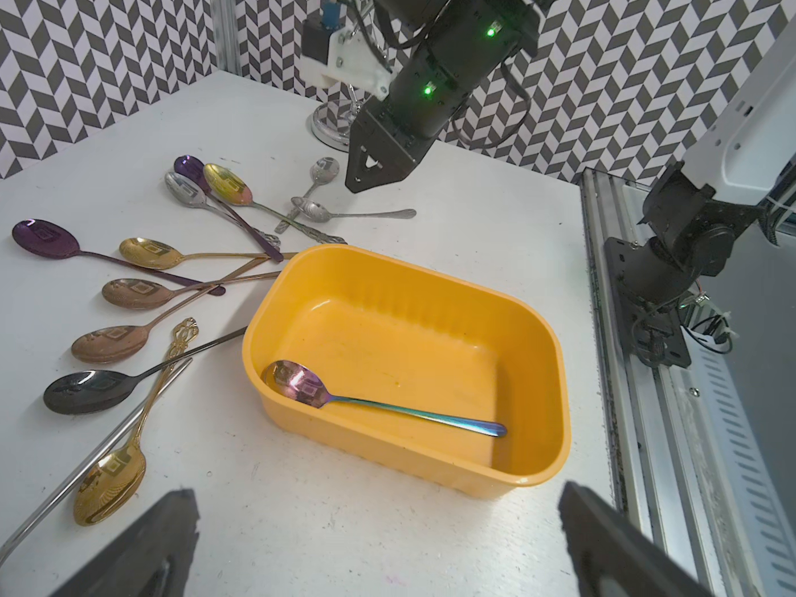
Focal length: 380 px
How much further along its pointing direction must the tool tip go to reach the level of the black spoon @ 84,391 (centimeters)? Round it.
Approx. 15 cm.
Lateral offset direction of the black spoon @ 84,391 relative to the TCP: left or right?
Left.
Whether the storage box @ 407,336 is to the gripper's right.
Yep.
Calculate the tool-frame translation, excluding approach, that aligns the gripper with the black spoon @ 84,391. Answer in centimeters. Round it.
Left by 20 cm and down by 11 cm.
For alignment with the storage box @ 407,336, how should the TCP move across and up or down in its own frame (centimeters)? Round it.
Right by 5 cm and down by 13 cm.
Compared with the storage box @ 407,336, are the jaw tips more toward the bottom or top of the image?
Bottom.
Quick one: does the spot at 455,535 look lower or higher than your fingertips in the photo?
Lower.
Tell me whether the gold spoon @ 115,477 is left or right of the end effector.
Left.
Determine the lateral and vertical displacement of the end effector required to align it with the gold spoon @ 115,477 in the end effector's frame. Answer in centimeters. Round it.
Left by 16 cm and down by 14 cm.
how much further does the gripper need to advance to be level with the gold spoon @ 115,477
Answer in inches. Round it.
Approx. 4 in.
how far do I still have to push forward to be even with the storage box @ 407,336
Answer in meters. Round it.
Approx. 0.25 m.
